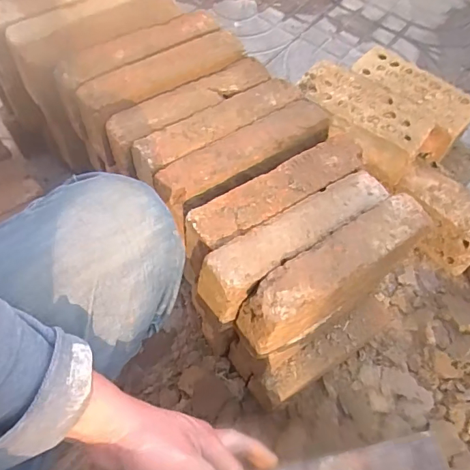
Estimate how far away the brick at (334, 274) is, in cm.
52.5
